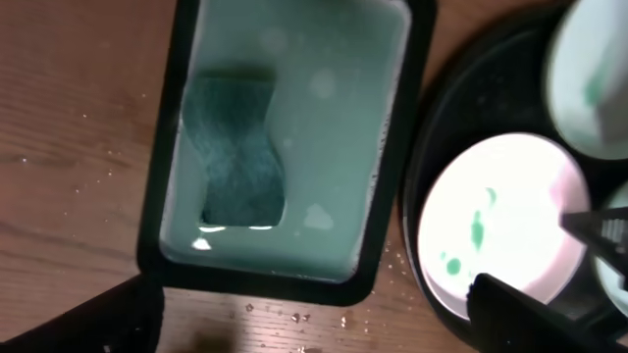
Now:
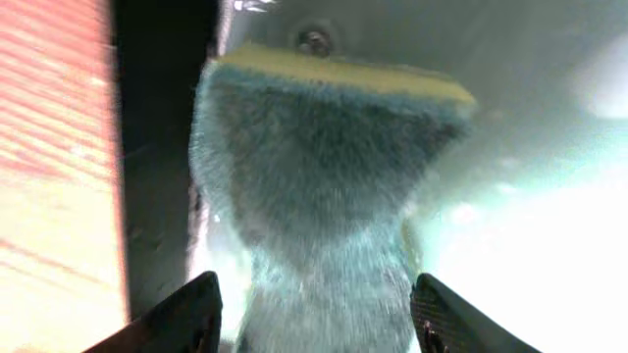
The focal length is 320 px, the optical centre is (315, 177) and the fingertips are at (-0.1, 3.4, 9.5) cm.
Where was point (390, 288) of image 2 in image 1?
[268, 166]
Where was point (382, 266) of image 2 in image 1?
[264, 156]
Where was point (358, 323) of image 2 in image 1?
[258, 182]
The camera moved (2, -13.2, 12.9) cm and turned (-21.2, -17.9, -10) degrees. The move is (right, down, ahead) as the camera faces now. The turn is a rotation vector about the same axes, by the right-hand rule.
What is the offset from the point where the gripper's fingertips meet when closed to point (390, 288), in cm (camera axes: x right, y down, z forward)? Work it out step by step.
Same point in image 1: (268, 166)
Lens distortion: small
Corrected for the turn = (268, 166) rotated by (21.2, 17.9, 10) degrees = (384, 40)
Parallax in y = 40 − 288 = -248 px
Pixels from centre = 40 − 177 = -137 px
Depth = (focal length × move down − pixels from centre × move ahead) ÷ parallax = (320 × (-13.2) − (-137) × 12.9) ÷ (-248) = (-4224 − (-1767.3)) ÷ (-248) = -2456.7 ÷ (-248) = 9.9 cm
Right of the camera = (x − centre x) × depth ÷ focal length = (390 − 315) × 9.9 ÷ 320 = 2.3 cm
Down from the camera = (y − centre y) × depth ÷ focal length = (288 − 177) × 9.9 ÷ 320 = 3.4 cm
From the fingertips = (right, down, depth) − fingertips = (2.3, 3.4, 9.9) − (-0.1, 3.4, 9.5) = (2.4, 0.0, 0.4) cm
Between the fingers? maybe
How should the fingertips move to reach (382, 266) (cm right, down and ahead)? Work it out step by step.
Same point in image 1: (264, 156)
Lens distortion: small
Corrected for the turn = (264, 156) rotated by (21.2, 17.9, 10) degrees = (382, 27)
Parallax in y = 27 − 266 = -239 px
Pixels from centre = 27 − 177 = -150 px
Depth = (focal length × move down − pixels from centre × move ahead) ÷ parallax = (320 × (-13.2) − (-150) × 12.9) ÷ (-239) = (-4224 − (-1935)) ÷ (-239) = -2289 ÷ (-239) = 9.6 cm
Right of the camera = (x − centre x) × depth ÷ focal length = (382 − 315) × 9.6 ÷ 320 = 2.0 cm
Down from the camera = (y − centre y) × depth ÷ focal length = (266 − 177) × 9.6 ÷ 320 = 2.7 cm
From the fingertips = (right, down, depth) − fingertips = (2.0, 2.7, 9.6) − (-0.1, 3.4, 9.5) = (2.1, -0.7, 0.1) cm
Between the fingers? maybe
